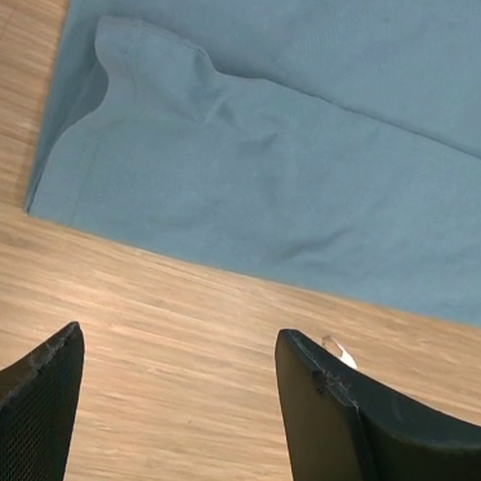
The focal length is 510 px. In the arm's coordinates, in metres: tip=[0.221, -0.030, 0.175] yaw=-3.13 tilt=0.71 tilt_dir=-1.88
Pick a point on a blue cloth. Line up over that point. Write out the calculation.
Blue cloth: pixel (258, 177)
Where the gripper would land: (113, 249)
Gap right in the picture ≈ 0.090 m
Gap up in the picture ≈ 0.042 m
Picture right, in the arm's axes = (cos(yaw), sin(yaw)) = (cos(-3.13), sin(-3.13)) = (-1.000, -0.012)
Picture up, in the arm's axes = (-sin(yaw), cos(yaw)) = (0.012, -1.000)
Move = gap right × picture right + gap up × picture up = 0.090 × (-1.000, -0.012) + 0.042 × (0.012, -1.000) = (-0.089, -0.043) m
Target = tip + move = (0.221, -0.030) + (-0.089, -0.043) = (0.132, -0.073) m
Distance to move = √((-0.089)² + (-0.043)²) = 0.099 m
Lined up before the move (within 0.02 m)? 0.099 ≥ 0.02, so no
